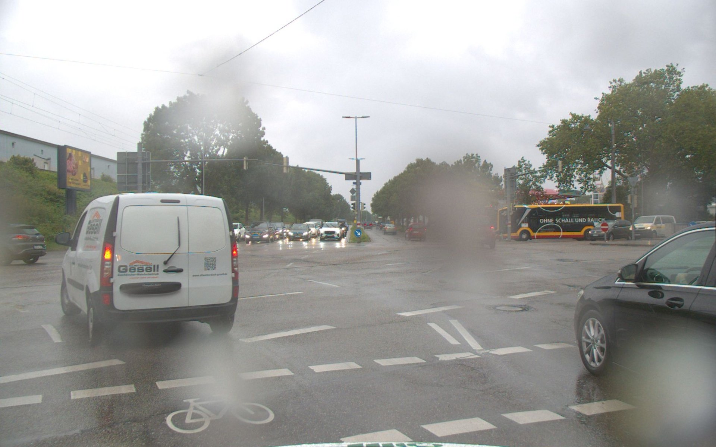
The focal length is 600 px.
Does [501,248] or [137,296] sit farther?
[501,248]

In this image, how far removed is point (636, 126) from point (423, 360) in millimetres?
64181

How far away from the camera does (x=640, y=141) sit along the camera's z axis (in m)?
71.2

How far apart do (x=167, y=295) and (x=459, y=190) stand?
215ft

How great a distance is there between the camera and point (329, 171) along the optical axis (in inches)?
1846

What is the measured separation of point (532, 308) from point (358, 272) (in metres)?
6.58

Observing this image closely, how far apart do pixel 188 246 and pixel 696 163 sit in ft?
245

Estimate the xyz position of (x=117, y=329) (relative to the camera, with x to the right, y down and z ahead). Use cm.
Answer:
(-268, 113, 654)

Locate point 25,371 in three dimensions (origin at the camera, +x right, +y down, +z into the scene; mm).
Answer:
(-3410, 1460, 6074)

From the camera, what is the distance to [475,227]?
26.8 m

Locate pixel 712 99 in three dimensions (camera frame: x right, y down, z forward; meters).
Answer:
(35.24, -11.61, 60.81)

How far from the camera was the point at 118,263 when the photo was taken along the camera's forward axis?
6.60 m

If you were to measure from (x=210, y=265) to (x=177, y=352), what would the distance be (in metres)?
1.01

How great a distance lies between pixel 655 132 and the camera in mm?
61789

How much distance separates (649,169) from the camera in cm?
6647

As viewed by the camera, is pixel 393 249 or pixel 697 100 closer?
pixel 393 249

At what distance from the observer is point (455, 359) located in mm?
6674

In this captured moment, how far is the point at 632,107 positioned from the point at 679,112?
5537 millimetres

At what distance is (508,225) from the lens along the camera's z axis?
51.1 m

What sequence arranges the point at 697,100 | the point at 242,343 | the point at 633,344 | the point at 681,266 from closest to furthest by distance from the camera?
1. the point at 681,266
2. the point at 633,344
3. the point at 242,343
4. the point at 697,100

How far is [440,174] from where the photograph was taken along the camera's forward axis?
69888mm

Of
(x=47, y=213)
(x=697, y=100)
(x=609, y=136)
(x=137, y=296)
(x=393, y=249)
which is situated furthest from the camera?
(x=609, y=136)

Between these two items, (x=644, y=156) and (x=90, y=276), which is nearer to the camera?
(x=90, y=276)
